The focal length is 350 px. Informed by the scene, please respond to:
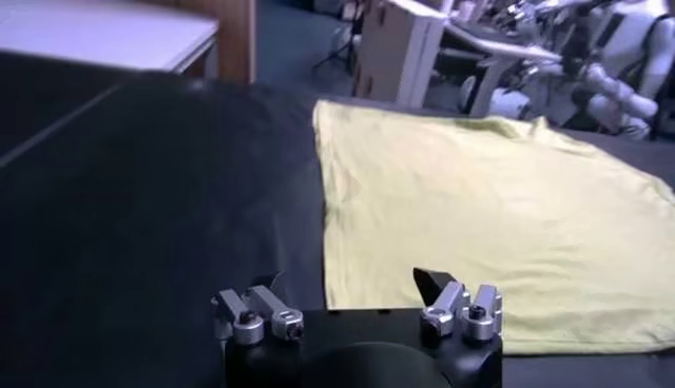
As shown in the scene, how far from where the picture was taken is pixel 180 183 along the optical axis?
15.42 inches

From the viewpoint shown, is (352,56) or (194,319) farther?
(352,56)

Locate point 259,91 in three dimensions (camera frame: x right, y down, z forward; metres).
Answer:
(-0.144, -0.192, 0.640)

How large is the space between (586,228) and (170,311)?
0.491m

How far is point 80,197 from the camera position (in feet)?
1.136

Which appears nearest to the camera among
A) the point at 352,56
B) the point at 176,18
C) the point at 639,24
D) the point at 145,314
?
the point at 145,314

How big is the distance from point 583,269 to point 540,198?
0.134 m

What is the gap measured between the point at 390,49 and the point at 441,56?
112.00 inches

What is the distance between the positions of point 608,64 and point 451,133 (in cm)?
177.4

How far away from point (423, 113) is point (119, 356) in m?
0.609

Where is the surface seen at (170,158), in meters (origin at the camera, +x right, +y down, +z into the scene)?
(-0.207, -0.045, 0.426)

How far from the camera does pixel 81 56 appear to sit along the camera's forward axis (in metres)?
0.655

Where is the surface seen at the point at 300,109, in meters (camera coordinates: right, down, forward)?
(-0.066, -0.150, 0.604)

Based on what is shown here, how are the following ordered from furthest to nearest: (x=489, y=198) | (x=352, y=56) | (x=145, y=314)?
(x=352, y=56) > (x=489, y=198) > (x=145, y=314)

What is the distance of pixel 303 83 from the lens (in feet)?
9.977

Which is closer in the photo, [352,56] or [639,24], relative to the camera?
[639,24]

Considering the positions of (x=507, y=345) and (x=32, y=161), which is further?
(x=32, y=161)

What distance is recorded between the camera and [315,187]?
0.429 m

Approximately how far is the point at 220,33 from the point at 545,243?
1.110 meters

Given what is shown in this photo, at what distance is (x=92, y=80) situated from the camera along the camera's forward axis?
0.565 metres

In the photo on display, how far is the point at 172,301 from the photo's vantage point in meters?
0.273

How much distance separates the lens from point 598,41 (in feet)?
5.927

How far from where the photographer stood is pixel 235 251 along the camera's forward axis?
325 millimetres
